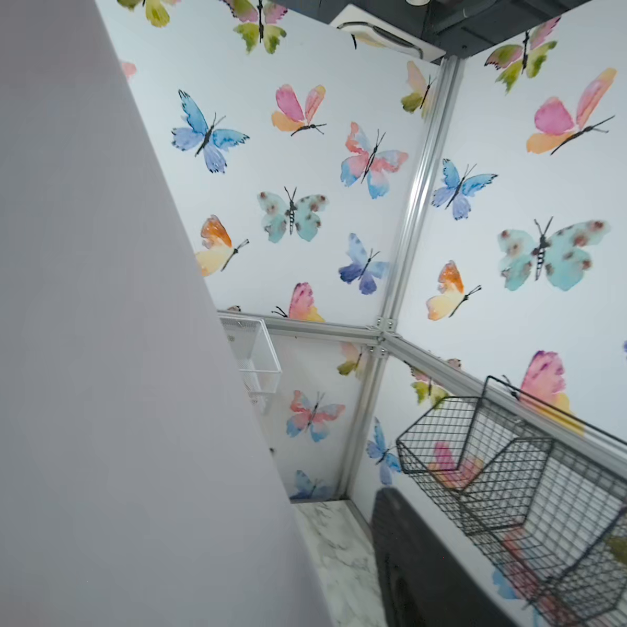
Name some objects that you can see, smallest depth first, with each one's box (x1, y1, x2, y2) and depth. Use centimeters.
- white panel: [98, 0, 426, 325], 60.0 cm
- white panel: [261, 335, 361, 495], 79.7 cm

